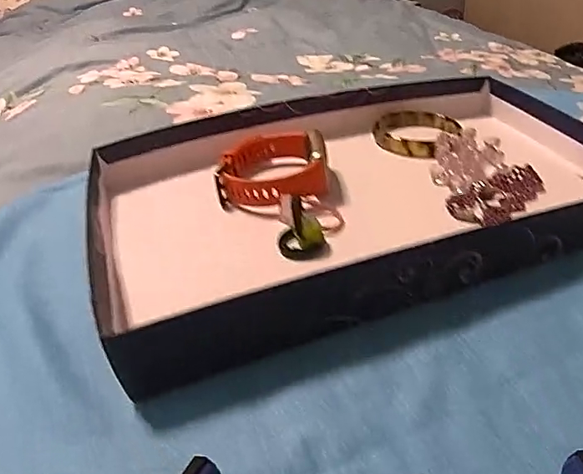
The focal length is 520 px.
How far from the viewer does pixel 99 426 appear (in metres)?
0.168

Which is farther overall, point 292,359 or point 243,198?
point 243,198

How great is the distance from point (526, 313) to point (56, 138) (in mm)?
529

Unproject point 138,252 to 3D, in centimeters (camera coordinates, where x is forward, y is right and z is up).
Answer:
(25.8, -7.9, -0.6)

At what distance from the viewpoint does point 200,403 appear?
17.4 centimetres

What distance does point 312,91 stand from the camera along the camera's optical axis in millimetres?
658

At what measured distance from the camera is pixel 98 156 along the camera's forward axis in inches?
12.26

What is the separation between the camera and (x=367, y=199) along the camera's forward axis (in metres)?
0.281

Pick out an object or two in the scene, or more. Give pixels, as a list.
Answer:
- orange watch [273, 178]

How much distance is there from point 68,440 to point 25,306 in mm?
92

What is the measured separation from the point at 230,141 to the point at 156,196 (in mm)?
62

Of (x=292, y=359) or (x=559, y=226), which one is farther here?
(x=559, y=226)

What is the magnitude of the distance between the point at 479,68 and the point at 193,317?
80.9 cm

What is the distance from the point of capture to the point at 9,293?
0.785 ft

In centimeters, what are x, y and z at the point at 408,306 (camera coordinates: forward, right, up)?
(20.4, 4.7, -2.8)

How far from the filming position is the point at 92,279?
188 millimetres

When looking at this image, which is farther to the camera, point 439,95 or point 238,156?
point 439,95

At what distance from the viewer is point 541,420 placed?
15.2 centimetres
